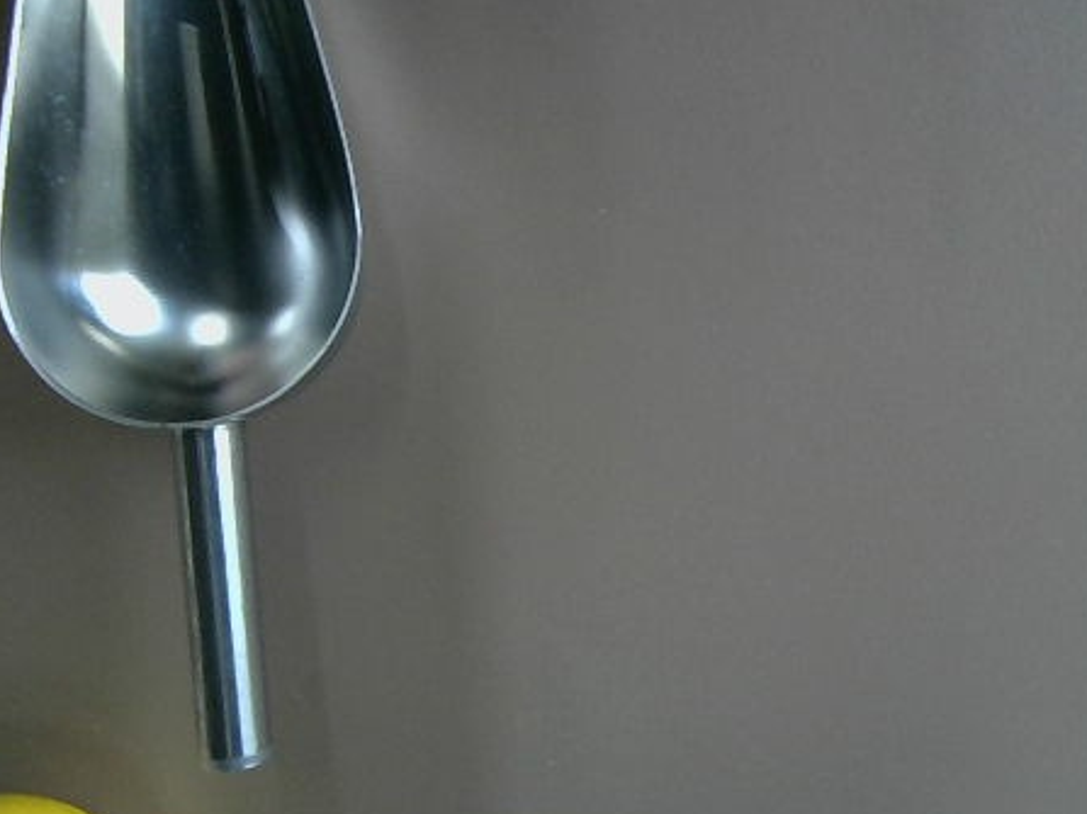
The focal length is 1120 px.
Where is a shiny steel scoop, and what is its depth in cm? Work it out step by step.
Location: (173, 159)
Endpoints: (6, 328), (341, 328)
Size in the image = 341 − 6 = 335 px
Real size ≈ 8.7 cm
Depth = focal length × real size ÷ size in the image = 1120 × 8.7 ÷ 335 = 29.1 cm
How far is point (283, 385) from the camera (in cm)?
29.9
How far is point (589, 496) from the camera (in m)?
0.351
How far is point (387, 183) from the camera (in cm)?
33.1
